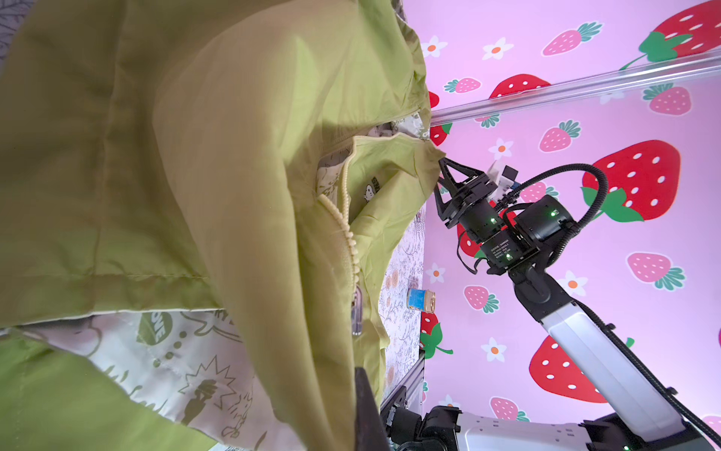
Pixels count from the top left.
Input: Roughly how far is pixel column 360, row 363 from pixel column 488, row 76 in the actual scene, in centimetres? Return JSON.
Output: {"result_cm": 74.2}
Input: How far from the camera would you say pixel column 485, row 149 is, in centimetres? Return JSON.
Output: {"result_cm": 77.8}
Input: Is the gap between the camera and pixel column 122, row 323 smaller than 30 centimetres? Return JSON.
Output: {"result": true}
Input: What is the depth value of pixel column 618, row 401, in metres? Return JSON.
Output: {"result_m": 0.344}
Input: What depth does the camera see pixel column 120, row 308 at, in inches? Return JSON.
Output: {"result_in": 4.7}
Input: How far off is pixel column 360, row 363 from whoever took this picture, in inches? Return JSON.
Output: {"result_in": 11.2}
